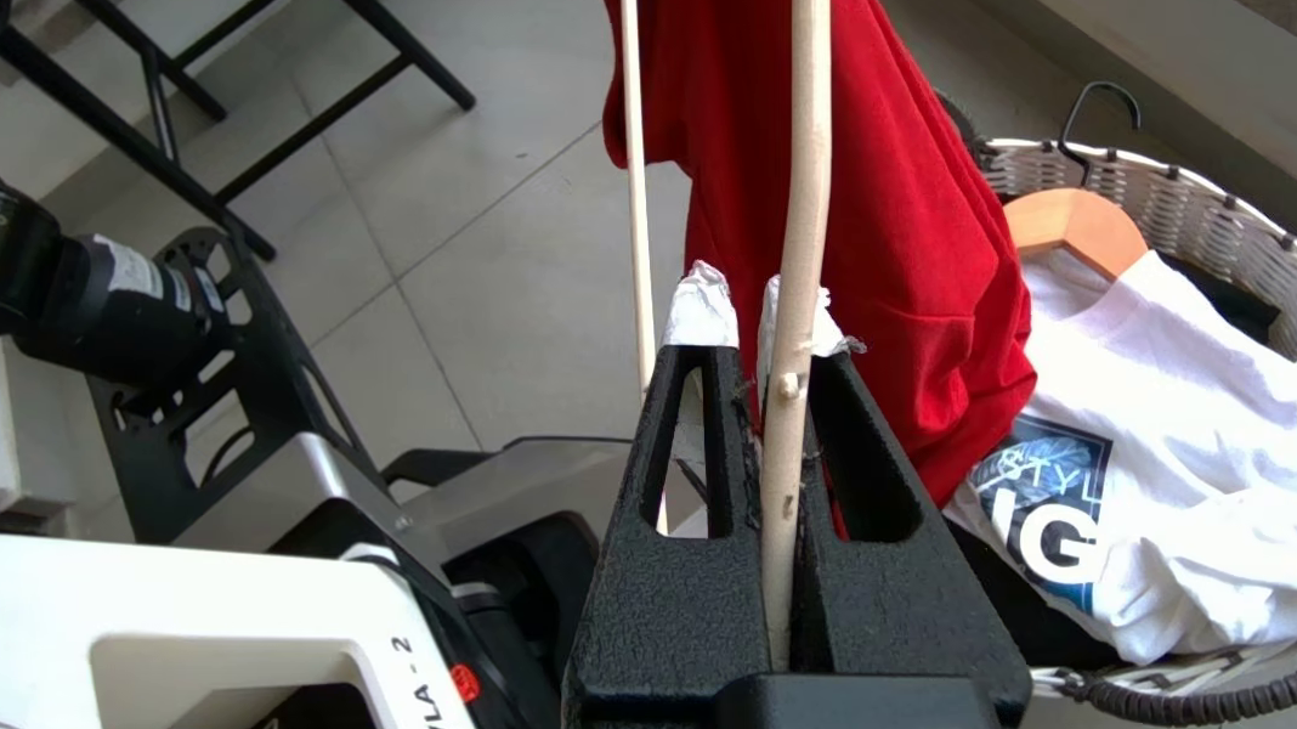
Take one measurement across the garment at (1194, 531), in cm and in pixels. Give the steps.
True size ≈ 18.8 cm
Opposite edges: (1131, 661), (1281, 356)
Size in the image = sqrt((1281 - 1131)^2 + (661 - 356)^2) = 340 px
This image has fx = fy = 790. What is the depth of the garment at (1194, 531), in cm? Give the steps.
Distance from the camera = focal length * true size / size in the image = 790 * 18.8 / 340 = 43.7 cm
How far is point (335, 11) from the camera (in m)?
1.441
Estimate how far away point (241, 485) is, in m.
0.478
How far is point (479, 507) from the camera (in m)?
0.690
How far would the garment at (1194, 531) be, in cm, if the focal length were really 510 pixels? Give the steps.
Distance from the camera = focal length * true size / size in the image = 510 * 18.8 / 340 = 28.2 cm
